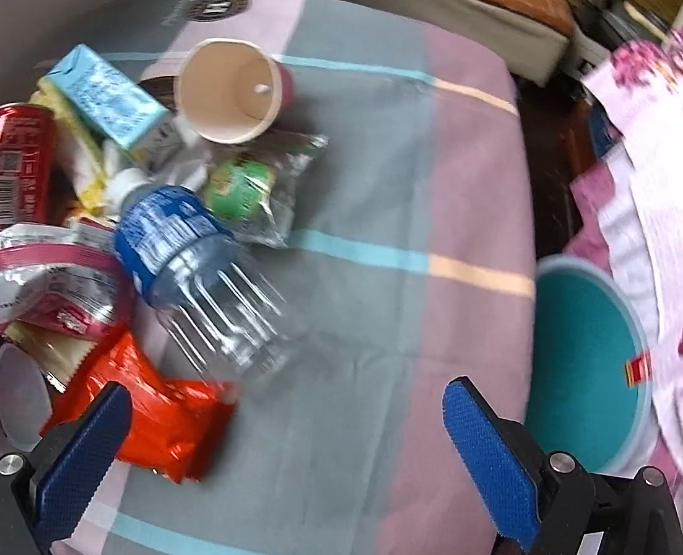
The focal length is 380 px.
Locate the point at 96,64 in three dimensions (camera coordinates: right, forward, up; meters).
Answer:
(-0.169, 0.200, 0.156)

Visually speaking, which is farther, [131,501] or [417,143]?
[417,143]

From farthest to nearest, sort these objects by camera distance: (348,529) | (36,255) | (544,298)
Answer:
(544,298) > (348,529) > (36,255)

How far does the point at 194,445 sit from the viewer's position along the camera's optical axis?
0.175 metres

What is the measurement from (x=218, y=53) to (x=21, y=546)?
26.1 cm

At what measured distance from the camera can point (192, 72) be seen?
0.700 ft

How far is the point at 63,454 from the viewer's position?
0.198 ft

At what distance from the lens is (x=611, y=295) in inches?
14.04

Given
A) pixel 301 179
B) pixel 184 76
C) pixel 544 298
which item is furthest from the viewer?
pixel 544 298

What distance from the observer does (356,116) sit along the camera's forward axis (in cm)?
30.9

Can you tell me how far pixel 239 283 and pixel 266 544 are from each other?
0.500ft

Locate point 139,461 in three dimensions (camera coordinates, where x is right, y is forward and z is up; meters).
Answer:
(-0.103, 0.163, -0.098)

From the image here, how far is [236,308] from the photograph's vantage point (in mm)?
178

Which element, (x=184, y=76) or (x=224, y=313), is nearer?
(x=224, y=313)

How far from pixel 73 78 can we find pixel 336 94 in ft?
0.738

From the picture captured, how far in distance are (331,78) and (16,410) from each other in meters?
0.378

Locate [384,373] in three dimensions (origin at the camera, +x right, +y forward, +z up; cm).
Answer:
(2.7, 22.8, -5.9)

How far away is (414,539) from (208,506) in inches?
4.94

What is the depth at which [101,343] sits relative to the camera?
0.583 feet

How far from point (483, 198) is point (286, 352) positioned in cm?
19.8

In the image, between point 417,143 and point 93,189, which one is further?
point 417,143

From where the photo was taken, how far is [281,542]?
0.179m

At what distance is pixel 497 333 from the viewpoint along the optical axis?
0.249 metres
